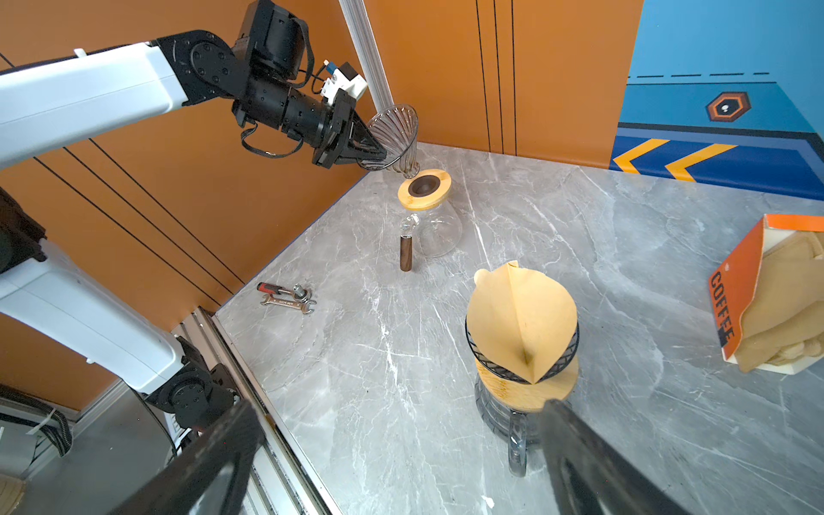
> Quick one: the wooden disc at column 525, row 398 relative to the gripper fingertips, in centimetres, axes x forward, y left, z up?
(18.1, -11.8, -8.2)
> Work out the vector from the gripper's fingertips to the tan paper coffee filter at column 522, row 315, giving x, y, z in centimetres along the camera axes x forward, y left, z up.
(19.6, -12.1, -1.2)
